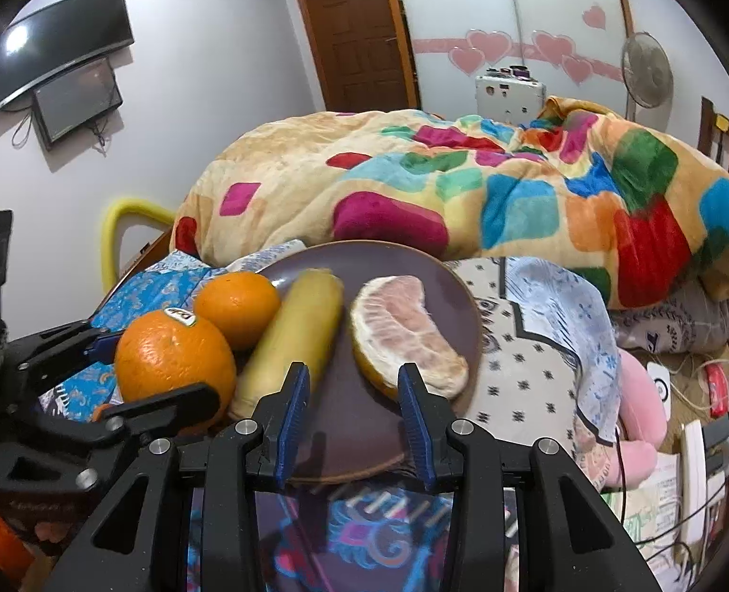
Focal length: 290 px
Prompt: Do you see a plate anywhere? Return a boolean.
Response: true

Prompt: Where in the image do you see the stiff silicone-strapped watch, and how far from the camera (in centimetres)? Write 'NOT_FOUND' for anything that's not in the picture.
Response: NOT_FOUND

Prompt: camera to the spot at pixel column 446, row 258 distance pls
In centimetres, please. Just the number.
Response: 36.2

